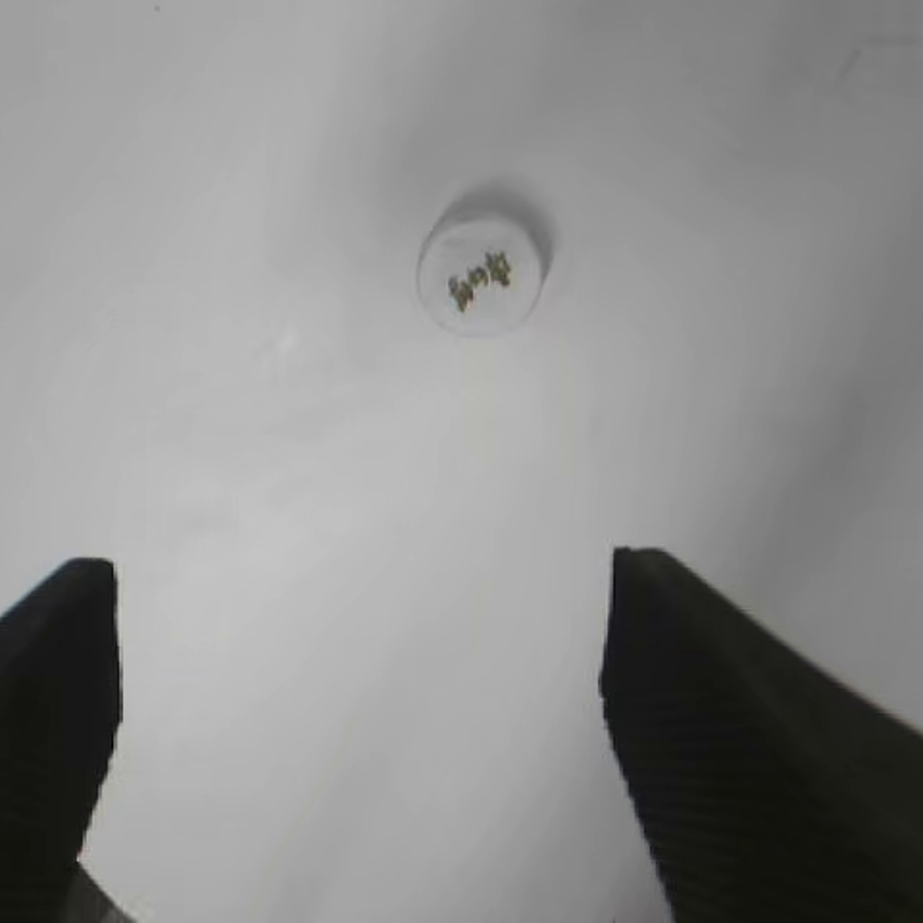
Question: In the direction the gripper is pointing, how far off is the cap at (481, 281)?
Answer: About 10.8 cm.

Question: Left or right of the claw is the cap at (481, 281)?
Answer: Right.

